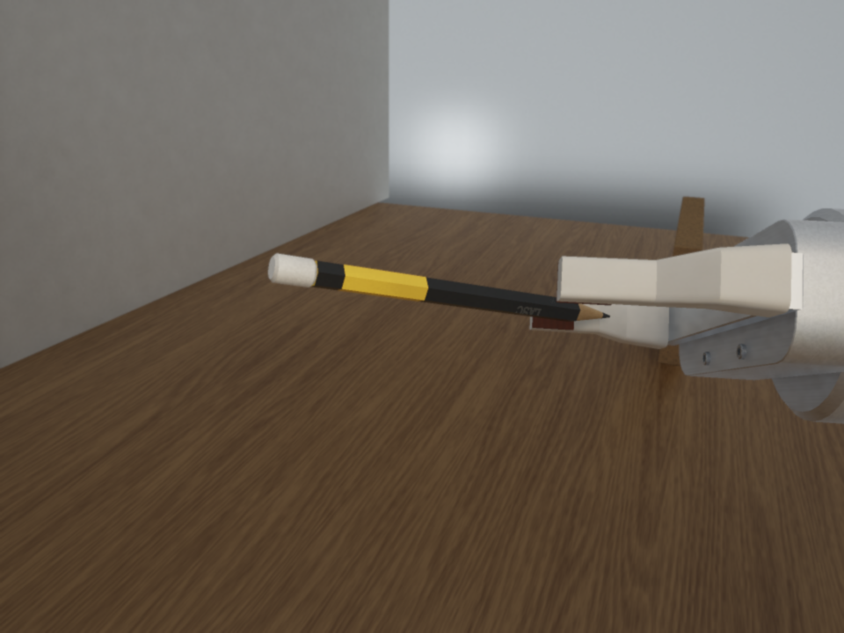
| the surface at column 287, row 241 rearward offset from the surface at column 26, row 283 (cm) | 147.0 |
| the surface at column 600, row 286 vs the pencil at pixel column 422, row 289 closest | surface at column 600, row 286 |
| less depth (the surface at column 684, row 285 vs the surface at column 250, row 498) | surface at column 684, row 285 |
